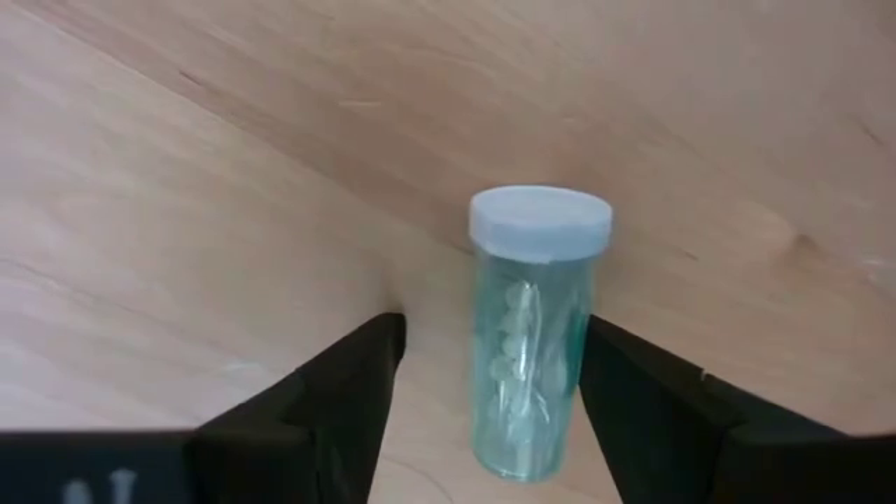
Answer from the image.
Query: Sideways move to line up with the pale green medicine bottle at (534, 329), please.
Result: 0.9 cm to the right
